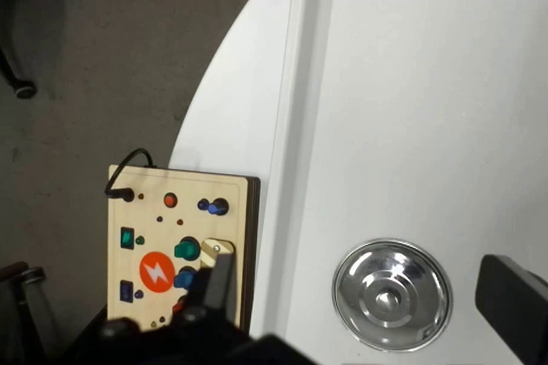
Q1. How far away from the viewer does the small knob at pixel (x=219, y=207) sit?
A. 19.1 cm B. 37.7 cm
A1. B.

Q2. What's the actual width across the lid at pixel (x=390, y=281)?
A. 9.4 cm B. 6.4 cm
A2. A.

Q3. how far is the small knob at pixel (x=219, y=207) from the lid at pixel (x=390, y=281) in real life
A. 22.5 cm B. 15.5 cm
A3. B.

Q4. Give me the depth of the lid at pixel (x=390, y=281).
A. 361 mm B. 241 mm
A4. A.

